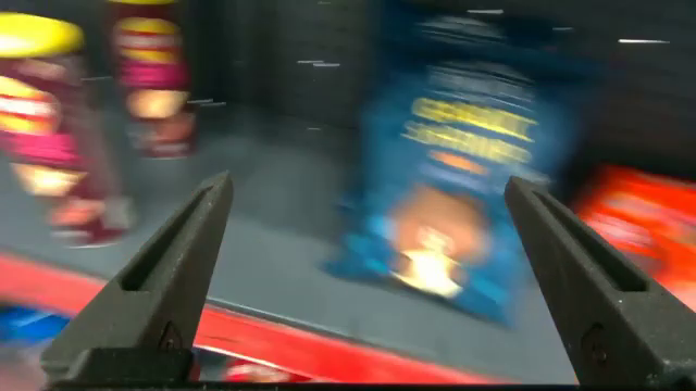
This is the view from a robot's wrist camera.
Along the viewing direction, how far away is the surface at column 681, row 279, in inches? 14
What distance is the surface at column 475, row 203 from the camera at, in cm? 32
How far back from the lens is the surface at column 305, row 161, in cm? 53
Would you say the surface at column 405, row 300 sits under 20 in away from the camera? Yes.
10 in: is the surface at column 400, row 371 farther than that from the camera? Yes.
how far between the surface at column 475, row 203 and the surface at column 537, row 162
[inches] 3
